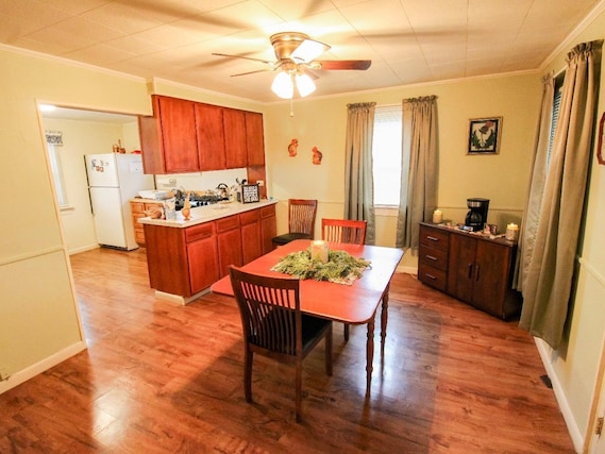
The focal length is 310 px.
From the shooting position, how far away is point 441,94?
362 centimetres

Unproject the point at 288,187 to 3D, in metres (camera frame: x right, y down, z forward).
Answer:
(-0.22, -0.61, 4.80)

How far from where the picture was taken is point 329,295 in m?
1.81

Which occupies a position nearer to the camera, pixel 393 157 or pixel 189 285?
pixel 189 285

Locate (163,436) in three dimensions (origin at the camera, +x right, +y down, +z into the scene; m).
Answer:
(-0.81, 1.21, 1.77)

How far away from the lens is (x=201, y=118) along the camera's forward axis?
3.66 meters

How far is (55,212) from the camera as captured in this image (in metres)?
2.39

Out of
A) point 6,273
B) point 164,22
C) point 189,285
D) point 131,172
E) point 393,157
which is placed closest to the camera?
point 164,22

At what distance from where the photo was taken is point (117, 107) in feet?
9.23

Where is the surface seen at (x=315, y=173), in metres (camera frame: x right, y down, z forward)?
(0.18, -0.78, 4.54)

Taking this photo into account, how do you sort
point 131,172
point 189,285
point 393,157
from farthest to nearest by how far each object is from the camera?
point 131,172
point 393,157
point 189,285

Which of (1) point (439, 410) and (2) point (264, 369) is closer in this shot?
(1) point (439, 410)

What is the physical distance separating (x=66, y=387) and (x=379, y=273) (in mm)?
2358

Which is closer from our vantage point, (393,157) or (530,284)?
(530,284)

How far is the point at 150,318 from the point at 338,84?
326cm

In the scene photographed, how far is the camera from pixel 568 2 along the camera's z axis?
176cm

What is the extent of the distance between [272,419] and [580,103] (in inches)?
102

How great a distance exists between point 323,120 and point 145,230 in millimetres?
2701

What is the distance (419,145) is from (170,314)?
340cm

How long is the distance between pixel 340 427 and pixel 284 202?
11.5 ft

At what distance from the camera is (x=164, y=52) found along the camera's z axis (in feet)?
7.61

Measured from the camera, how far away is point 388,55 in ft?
8.54

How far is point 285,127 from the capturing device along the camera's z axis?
4640 millimetres
